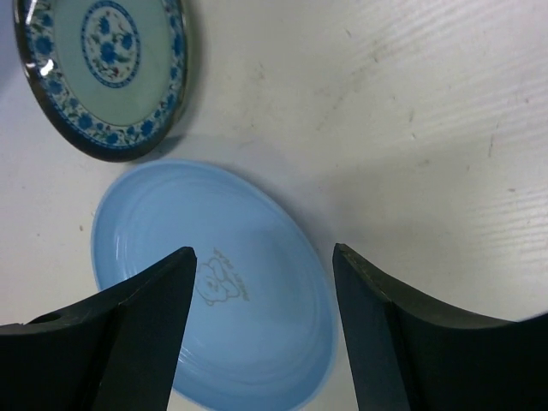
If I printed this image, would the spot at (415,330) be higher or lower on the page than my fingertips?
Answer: Lower
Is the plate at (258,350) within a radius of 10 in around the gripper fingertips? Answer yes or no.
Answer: Yes
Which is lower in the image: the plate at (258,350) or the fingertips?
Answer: The plate at (258,350)
